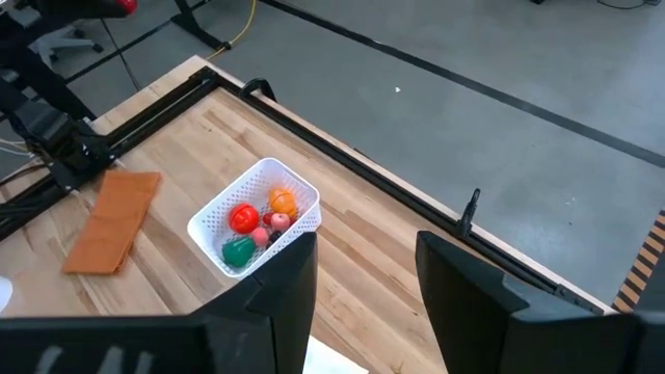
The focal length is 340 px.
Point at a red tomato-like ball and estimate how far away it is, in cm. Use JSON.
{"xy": [243, 216], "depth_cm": 59.8}
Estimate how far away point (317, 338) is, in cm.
51.4
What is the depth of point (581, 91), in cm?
192.2
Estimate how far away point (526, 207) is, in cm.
156.3
